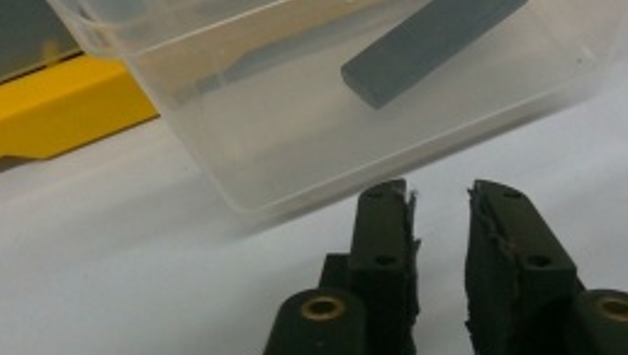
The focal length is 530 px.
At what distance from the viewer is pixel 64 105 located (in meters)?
0.188

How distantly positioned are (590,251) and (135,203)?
14.3cm

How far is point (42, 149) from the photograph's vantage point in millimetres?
198

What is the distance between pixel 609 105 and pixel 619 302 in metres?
0.117

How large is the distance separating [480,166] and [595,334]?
0.104 m

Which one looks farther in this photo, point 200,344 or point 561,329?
point 200,344

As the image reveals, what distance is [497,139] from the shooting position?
0.165 metres

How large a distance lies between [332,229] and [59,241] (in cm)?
8.9

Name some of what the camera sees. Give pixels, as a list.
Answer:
- dark grey bar (434, 32)
- drawer (276, 122)

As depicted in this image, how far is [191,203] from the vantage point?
0.178m

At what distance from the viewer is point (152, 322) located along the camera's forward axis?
158 millimetres

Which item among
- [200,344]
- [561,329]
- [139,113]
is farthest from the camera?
[139,113]

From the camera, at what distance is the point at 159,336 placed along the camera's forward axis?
0.155 m

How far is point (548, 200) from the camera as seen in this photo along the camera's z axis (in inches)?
5.88

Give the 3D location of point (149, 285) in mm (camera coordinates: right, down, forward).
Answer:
(-48, 33, 164)

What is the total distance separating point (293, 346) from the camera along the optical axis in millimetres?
64

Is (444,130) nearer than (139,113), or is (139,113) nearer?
(444,130)

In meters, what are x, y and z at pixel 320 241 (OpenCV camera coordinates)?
(0.002, 0.019, 0.160)
